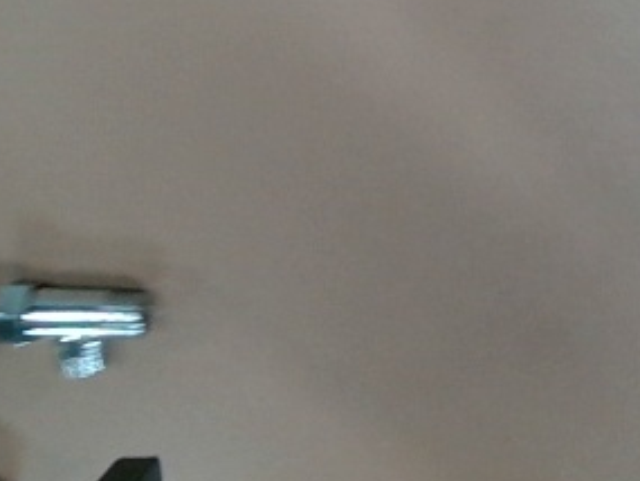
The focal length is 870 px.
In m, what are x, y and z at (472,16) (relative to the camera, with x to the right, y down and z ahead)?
(0.055, -0.081, 0.308)

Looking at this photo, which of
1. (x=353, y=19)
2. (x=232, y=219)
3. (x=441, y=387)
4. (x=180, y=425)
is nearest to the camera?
(x=353, y=19)

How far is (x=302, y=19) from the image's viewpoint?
31.7 centimetres

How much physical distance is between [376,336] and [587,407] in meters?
0.106

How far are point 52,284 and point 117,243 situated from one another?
1.43 inches

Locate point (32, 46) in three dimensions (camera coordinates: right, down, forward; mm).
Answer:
(-104, -72, 337)

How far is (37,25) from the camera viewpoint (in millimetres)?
332

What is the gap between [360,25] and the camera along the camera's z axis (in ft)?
1.034

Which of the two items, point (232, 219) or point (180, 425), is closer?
point (232, 219)

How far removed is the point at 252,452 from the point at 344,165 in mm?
162

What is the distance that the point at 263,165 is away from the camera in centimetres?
35.1

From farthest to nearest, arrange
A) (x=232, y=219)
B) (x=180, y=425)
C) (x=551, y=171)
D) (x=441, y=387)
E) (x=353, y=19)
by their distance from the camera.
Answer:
(x=180, y=425) → (x=441, y=387) → (x=232, y=219) → (x=551, y=171) → (x=353, y=19)

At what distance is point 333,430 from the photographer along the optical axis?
42.1 cm

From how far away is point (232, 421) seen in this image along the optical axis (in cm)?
42.5

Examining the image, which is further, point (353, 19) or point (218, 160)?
point (218, 160)

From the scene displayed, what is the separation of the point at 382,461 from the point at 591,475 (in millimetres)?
103

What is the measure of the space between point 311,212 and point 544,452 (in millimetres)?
169

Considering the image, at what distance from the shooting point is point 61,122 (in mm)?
352

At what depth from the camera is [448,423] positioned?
412mm

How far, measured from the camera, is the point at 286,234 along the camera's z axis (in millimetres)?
367

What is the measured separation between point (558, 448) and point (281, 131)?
0.204 meters

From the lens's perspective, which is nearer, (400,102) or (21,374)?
(400,102)

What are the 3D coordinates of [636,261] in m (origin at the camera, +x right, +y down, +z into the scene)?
(0.133, 0.009, 0.353)
